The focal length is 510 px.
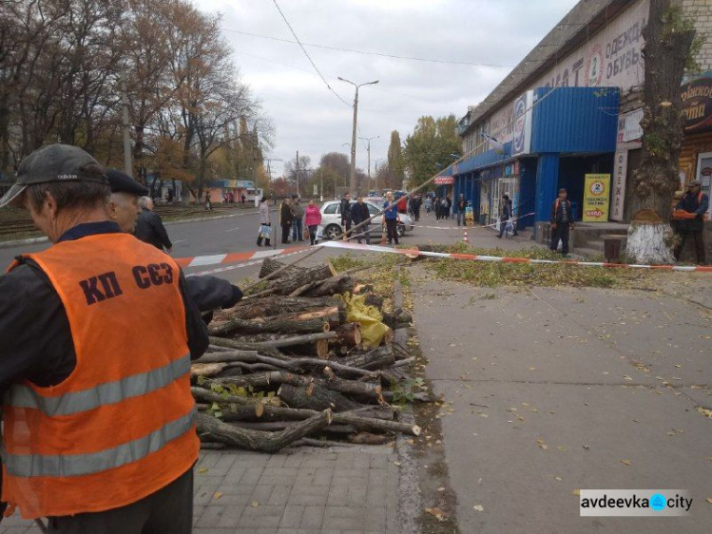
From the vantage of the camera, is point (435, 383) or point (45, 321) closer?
point (45, 321)

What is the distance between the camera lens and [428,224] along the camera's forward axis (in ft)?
105

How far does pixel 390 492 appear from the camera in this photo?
3.18 m

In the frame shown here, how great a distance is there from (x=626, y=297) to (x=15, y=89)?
30843 mm

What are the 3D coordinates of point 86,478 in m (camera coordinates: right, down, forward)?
(-0.76, 0.60, 1.46)

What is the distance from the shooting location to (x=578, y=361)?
543 cm

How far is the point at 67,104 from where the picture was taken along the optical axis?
3009 centimetres

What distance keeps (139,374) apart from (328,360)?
314 centimetres

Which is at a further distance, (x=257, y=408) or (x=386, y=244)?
(x=386, y=244)

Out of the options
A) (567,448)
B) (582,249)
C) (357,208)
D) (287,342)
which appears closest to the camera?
(567,448)

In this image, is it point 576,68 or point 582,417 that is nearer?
point 582,417

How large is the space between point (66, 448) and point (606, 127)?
714 inches

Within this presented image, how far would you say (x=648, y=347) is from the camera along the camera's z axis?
5858 mm

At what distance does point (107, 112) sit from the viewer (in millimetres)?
34704

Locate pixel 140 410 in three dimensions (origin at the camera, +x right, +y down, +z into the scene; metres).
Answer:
(-0.65, 0.43, 1.55)

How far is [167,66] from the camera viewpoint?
138ft

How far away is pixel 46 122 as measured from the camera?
3006 centimetres

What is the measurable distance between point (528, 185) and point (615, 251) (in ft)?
36.8

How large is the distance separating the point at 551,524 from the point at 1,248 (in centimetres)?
2151

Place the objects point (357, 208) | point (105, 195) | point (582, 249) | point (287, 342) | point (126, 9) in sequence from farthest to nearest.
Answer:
1. point (126, 9)
2. point (357, 208)
3. point (582, 249)
4. point (287, 342)
5. point (105, 195)

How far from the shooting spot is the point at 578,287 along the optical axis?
360 inches

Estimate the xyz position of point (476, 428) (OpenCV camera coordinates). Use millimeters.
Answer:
(949, 1267, 4040)

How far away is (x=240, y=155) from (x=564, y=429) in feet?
199
